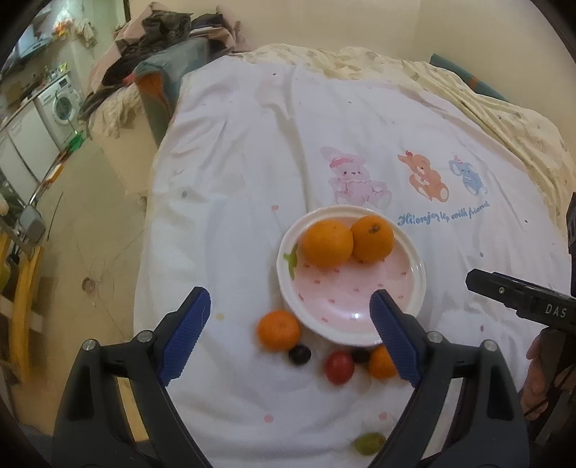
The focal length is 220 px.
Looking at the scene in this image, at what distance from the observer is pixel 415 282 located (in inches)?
10.07

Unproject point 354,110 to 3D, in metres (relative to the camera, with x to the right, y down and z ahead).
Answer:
(0.173, -0.318, 0.507)

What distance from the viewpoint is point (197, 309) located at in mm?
98

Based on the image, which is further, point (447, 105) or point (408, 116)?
point (447, 105)

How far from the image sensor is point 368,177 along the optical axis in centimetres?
37.7

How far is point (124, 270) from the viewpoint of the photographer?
750mm

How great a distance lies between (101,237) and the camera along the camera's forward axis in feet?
2.700

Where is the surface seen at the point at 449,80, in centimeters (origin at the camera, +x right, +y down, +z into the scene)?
(84.4, -79.6, 73.2)

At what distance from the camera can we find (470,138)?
52.1 cm

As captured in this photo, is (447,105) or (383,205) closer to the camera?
(383,205)

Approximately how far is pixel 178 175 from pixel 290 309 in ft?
0.895

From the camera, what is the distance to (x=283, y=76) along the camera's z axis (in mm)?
568

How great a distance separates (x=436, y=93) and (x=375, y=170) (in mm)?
813

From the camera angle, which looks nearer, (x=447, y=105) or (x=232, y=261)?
(x=232, y=261)

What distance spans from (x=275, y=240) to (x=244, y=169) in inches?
5.43

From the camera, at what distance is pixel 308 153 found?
39.0cm

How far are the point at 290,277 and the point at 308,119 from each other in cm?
35.5

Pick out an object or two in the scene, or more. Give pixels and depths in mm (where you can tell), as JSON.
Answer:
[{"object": "green grape", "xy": [369, 442]}, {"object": "washing machine", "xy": [63, 104]}, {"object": "cream blanket", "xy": [504, 118]}, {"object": "dark grape", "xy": [299, 354], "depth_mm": 207}]
